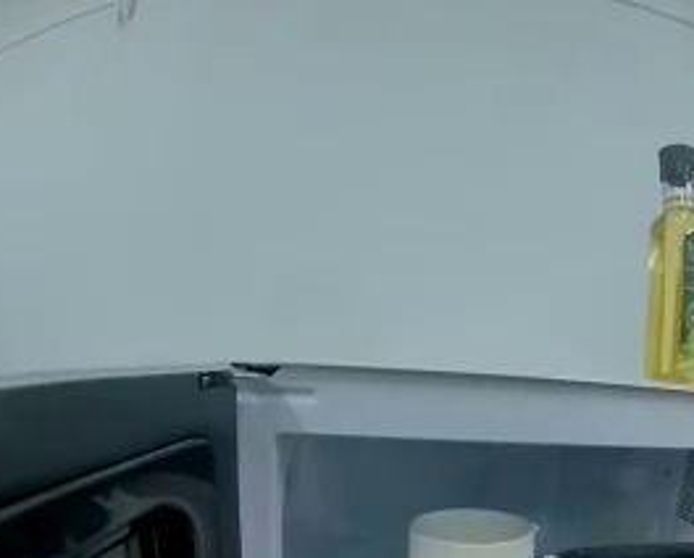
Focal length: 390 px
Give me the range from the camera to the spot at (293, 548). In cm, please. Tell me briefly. About 30.3 cm from the camera.
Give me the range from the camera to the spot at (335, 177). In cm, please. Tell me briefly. Around 62.3 cm.
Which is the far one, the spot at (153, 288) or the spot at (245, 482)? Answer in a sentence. The spot at (153, 288) is the farther one.
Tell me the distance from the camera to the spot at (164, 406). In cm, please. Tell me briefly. Depth: 10.5 cm.
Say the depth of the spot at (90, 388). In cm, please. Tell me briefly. 7.9 cm or so.
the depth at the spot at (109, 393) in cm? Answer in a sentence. The depth is 8.5 cm.
